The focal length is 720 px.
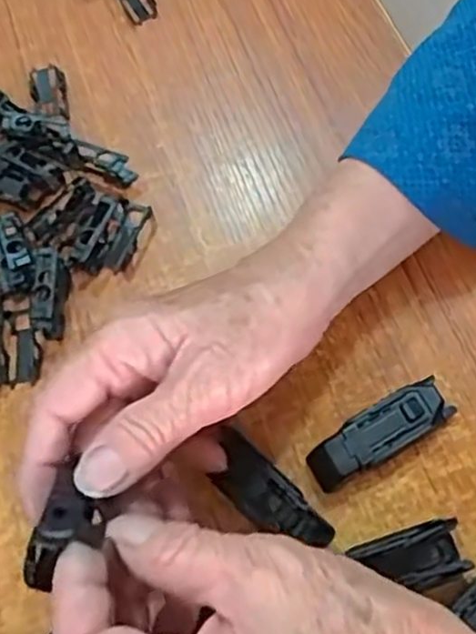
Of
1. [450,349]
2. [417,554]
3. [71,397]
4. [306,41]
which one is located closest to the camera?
[71,397]

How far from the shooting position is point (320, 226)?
30.2cm

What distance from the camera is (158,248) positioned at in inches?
15.34

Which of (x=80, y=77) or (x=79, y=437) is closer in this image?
(x=79, y=437)

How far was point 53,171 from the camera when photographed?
15.94 inches

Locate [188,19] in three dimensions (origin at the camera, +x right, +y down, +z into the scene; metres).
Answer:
(-0.032, -0.190, 0.440)

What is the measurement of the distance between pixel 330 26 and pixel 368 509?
0.281m

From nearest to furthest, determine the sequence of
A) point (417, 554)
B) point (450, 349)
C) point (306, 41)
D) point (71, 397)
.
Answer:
point (71, 397), point (417, 554), point (450, 349), point (306, 41)

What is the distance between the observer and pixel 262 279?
291 millimetres

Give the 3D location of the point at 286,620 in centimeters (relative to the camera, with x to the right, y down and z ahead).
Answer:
(1.5, 8.9, 23.1)

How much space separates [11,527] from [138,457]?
0.108 meters

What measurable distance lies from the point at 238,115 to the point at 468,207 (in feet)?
0.521

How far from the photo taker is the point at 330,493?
1.080ft

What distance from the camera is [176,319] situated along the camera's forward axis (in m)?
0.281

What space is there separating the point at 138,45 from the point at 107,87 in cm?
3.4

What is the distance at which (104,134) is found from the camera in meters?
0.419

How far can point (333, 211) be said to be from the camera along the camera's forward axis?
304 millimetres

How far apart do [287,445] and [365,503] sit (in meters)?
0.043

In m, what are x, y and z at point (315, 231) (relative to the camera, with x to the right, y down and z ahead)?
(0.033, -0.037, 0.302)

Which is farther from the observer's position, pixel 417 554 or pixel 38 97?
pixel 38 97

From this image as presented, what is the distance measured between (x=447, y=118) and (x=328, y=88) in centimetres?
11.3

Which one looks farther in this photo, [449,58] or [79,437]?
[449,58]

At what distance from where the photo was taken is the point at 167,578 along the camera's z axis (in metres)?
0.253
